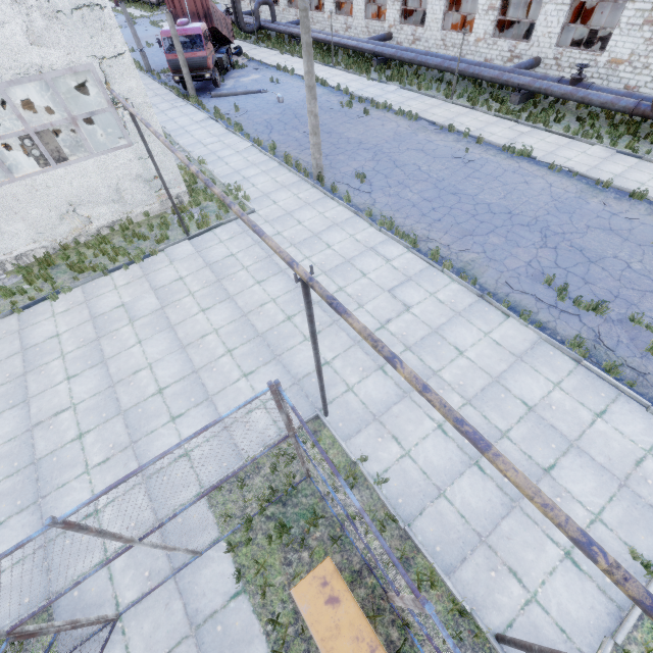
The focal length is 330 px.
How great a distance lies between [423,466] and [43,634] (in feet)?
21.3

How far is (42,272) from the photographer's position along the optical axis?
11.6 meters

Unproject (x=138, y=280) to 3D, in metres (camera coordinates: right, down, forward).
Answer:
(-6.65, -1.64, 11.53)

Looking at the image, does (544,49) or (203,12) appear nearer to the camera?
(544,49)

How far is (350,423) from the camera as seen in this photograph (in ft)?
25.3

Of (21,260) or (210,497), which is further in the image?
(21,260)

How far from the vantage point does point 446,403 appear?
10.00ft

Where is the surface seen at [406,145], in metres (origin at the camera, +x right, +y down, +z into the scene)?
(4.13, -9.34, 16.84)

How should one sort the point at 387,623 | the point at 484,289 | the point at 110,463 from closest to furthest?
the point at 387,623
the point at 110,463
the point at 484,289

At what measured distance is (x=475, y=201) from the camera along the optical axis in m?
13.2

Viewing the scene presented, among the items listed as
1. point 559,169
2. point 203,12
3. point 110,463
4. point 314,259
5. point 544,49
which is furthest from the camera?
point 203,12

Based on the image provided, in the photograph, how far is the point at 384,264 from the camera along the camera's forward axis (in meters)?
11.2

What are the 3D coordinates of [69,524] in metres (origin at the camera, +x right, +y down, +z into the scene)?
(-2.60, 2.01, 3.30)

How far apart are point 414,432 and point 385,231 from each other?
24.8 feet

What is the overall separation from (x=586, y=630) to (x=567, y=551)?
3.49 ft

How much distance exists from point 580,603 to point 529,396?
3.84m

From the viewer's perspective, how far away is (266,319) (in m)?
9.94

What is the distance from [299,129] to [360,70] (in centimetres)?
1070

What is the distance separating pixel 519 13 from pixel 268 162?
111ft

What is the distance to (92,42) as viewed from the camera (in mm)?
10094

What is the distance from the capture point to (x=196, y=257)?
12047 mm

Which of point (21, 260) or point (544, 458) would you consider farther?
point (21, 260)

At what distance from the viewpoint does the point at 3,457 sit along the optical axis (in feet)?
25.5
